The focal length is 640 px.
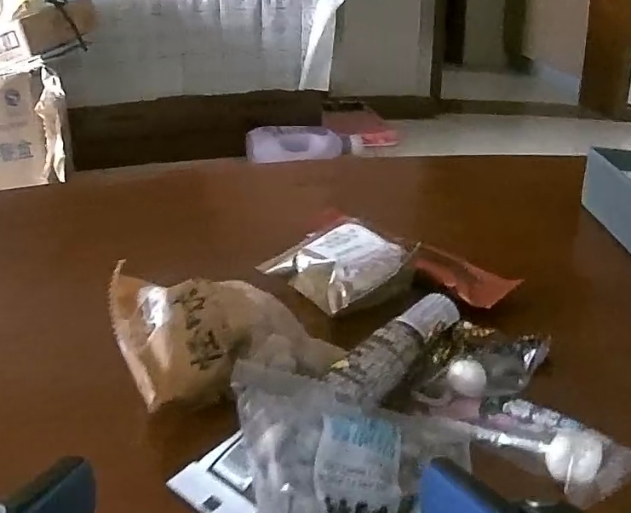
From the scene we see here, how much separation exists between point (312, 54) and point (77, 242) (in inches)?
62.31

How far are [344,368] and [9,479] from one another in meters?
0.131

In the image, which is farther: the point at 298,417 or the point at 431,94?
the point at 431,94

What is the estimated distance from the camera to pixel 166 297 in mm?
229

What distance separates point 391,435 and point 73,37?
1.491 m

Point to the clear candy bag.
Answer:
[324,478]

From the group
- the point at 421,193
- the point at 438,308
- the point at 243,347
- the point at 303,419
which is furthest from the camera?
the point at 421,193

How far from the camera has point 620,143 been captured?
2.429 meters

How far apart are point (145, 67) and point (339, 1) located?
600 millimetres

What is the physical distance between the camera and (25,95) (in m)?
1.313

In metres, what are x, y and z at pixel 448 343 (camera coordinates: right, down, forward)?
(0.055, 0.035, 0.256)

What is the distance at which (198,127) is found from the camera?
1884mm

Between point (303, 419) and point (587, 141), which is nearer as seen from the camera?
point (303, 419)

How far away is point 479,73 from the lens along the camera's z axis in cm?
341.5

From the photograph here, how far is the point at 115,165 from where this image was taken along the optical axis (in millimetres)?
1872

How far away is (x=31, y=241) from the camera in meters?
0.367

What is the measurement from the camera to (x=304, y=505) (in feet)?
0.542

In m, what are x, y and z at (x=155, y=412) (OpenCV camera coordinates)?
(-0.056, 0.055, 0.214)
